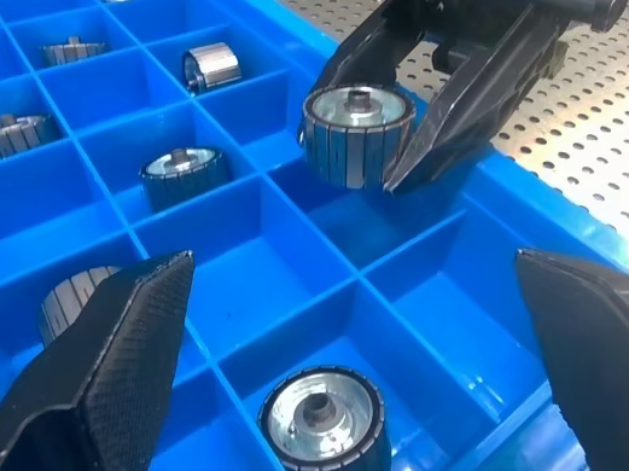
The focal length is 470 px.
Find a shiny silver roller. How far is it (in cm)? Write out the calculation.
Position in the image: (354, 134)
Opposite edges: (302, 126), (406, 144)
Size in the image = √((406 - 302)² + (144 - 126)²) = 106 px
Physical size ≈ 3.6 cm
Depth = focal length · physical size / size in the image = 470 · 3.6 / 106 = 16.0 cm
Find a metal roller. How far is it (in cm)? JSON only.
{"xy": [13, 135], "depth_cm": 19.8}
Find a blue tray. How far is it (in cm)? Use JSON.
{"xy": [413, 292], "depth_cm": 18.8}
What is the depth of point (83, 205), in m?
0.209
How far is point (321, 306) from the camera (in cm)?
15.6
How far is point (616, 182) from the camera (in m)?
0.276
